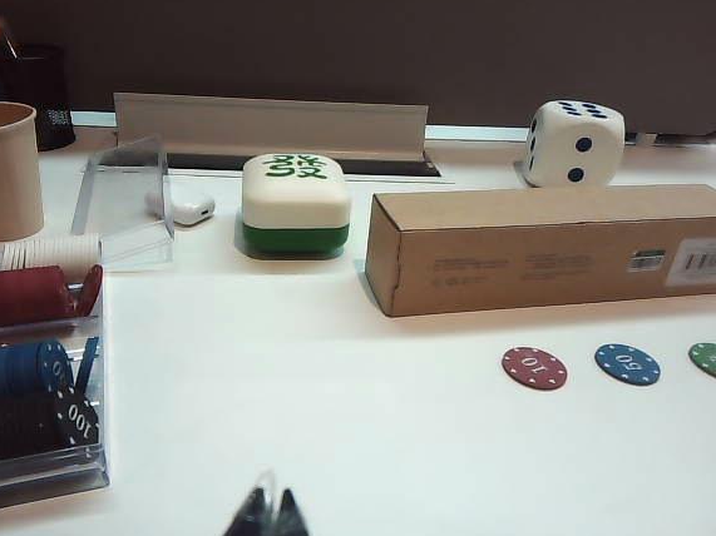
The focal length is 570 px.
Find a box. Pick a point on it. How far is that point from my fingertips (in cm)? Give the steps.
Where the fingertips would meet: at (269, 512), depth ≈ 9.5 cm
Box: at (541, 248), depth ≈ 39.3 cm
Forward = object depth - fingertip depth = 39.3 - 9.5 = 29.8 cm
Right of the fingertips ≈ 15.8 cm
Down from the fingertips ≈ -6.3 cm
Straight-line distance = √(forward² + right² + down²) = √(29.8² + 15.8² + (-6.3)²) = 34.3 cm
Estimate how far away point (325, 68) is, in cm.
68.6
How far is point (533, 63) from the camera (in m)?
0.700
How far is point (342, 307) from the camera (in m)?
0.404
